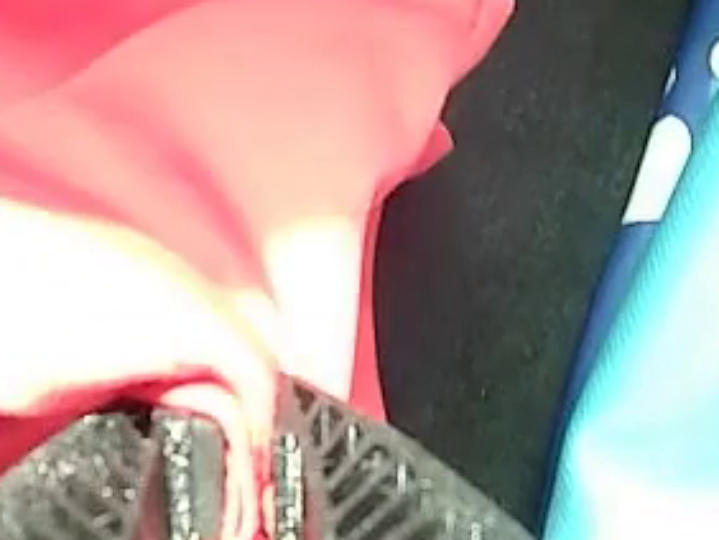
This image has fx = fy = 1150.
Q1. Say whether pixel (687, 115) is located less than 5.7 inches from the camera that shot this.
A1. Nope

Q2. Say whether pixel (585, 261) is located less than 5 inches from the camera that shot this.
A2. Nope

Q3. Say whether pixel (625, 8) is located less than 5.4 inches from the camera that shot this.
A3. Nope

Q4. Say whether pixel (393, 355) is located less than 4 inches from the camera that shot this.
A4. Nope

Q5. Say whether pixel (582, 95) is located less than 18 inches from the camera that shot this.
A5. Yep

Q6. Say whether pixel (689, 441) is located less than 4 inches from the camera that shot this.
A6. Nope

